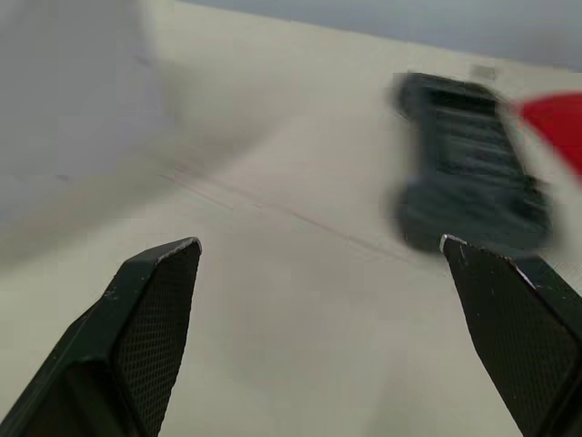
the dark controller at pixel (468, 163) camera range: 217 mm
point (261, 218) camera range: 210 mm
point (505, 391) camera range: 73 mm
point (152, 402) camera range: 66 mm
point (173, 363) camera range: 76 mm
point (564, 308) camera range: 61 mm
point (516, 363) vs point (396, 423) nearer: Point (516, 363)
